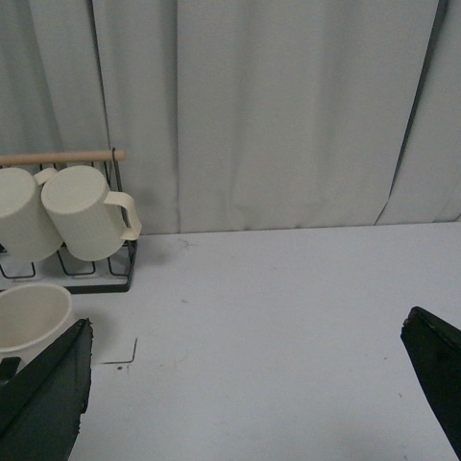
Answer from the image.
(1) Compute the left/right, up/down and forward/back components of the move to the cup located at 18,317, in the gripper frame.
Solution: 20.1 centimetres left; 20.6 centimetres down; 22.7 centimetres forward.
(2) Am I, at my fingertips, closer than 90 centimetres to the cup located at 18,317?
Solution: Yep.
